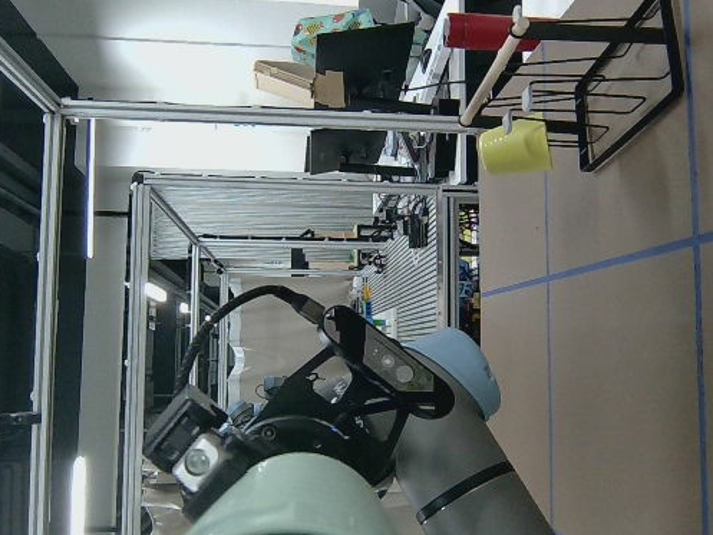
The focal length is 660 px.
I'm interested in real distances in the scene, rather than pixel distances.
* **the spot at (477, 415) distance from the spot at (317, 521):** 29.0 cm
* **closest between the spot at (477, 415) and the spot at (518, 198):** the spot at (477, 415)
* **viewer distance to the spot at (604, 449):** 86.3 cm
* **the spot at (317, 521) range from camera:** 20.4 cm
* **which farther the spot at (567, 472) vs the spot at (350, 504):** the spot at (567, 472)
* **range to the spot at (319, 476):** 25.0 cm
